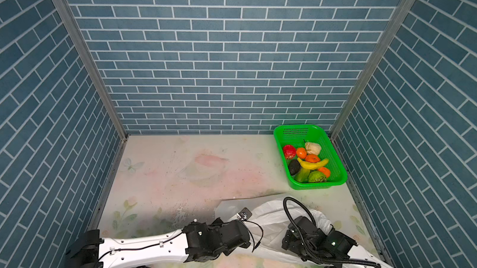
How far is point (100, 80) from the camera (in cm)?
100.1
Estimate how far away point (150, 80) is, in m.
1.021
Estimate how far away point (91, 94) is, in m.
0.989
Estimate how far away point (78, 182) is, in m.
0.877
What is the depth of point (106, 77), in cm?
101.0
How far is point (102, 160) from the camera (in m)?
1.071
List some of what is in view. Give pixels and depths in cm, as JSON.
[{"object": "green toy vegetable", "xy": [302, 176], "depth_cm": 100.7}, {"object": "dark avocado toy fruit", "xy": [294, 165], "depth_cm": 104.1}, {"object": "orange toy fruit in bag", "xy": [311, 157], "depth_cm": 107.5}, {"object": "yellow toy fruit in bag", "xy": [305, 165], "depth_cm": 101.5}, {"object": "red toy fruit in bag", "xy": [289, 151], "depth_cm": 109.2}, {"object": "green plastic basket", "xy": [310, 158], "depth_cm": 107.3}]
